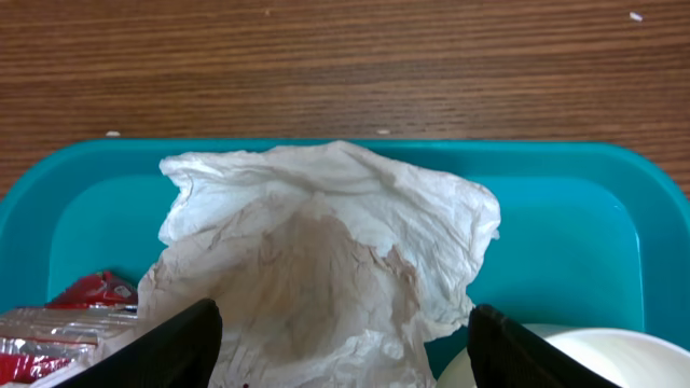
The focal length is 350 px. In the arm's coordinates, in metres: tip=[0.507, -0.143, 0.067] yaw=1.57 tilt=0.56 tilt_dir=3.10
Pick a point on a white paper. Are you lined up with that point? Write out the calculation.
White paper: at (329, 237)
Spot straight below the gripper: (340, 296)
Gap right in the picture ≈ -0.004 m
Gap up in the picture ≈ 0.021 m
Picture right, in the arm's axes = (cos(yaw), sin(yaw)) = (cos(1.57), sin(1.57)) = (0.001, 1.000)
Picture up, in the arm's axes = (-sin(yaw), cos(yaw)) = (-1.000, 0.001)
Move = gap right * picture right + gap up * picture up = -0.004 * (0.001, 1.000) + 0.021 * (-1.000, 0.001) = (-0.021, -0.004) m
Goal = tip + move = (0.507, -0.143) + (-0.021, -0.004) = (0.486, -0.147) m
Length of the move = sqrt((-0.021)^2 + (-0.004)^2) = 0.021 m
Lined up (within 0.02 m)? 0.021 >= 0.02, so no
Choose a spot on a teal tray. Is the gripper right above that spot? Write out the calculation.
Teal tray: at (588, 262)
Spot straight below the gripper: (340, 296)
Gap right in the picture ≈ 0.116 m
Gap up in the picture ≈ 0.010 m
Picture right, in the arm's axes = (cos(yaw), sin(yaw)) = (cos(1.57), sin(1.57)) = (0.001, 1.000)
Picture up, in the arm's axes = (-sin(yaw), cos(yaw)) = (-1.000, 0.001)
Move = gap right * picture right + gap up * picture up = 0.116 * (0.001, 1.000) + 0.010 * (-1.000, 0.001) = (-0.010, 0.116) m
Goal = tip + move = (0.507, -0.143) + (-0.010, 0.116) = (0.497, -0.027) m
Length of the move = sqrt((-0.010)^2 + 0.116^2) = 0.116 m
Lined up (within 0.02 m)? 0.116 >= 0.02, so no
